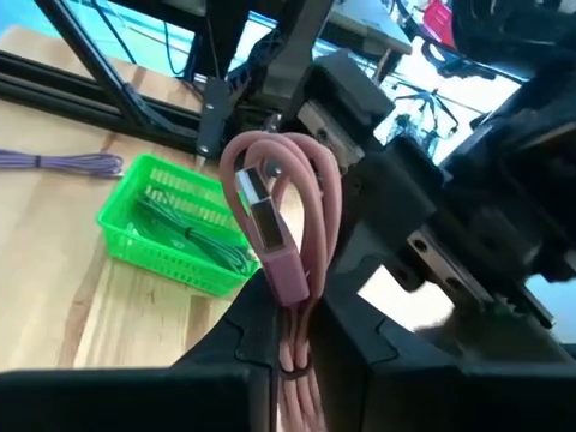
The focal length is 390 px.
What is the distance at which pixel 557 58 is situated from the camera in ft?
0.605

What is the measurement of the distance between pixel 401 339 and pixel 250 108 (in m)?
0.468

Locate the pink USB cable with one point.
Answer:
(281, 228)

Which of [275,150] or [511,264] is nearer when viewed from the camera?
[275,150]

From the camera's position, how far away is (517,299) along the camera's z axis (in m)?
0.155

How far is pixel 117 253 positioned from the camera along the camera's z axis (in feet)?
1.188

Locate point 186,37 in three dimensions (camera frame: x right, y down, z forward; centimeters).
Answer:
(-20.9, -36.6, 78.5)

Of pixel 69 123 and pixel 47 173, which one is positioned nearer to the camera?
pixel 47 173

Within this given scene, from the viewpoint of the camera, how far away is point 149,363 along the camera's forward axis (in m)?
0.322

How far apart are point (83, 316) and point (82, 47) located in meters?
0.291

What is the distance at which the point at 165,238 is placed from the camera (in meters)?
0.397

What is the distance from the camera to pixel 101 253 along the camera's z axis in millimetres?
370

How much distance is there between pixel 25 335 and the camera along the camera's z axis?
0.961ft

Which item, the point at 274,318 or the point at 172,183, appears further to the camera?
the point at 172,183

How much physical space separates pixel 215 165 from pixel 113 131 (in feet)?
0.456

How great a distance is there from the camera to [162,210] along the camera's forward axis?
1.329 feet

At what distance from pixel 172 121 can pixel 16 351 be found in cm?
35.3

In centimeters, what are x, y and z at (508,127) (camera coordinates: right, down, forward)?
(8.0, -3.2, 14.8)
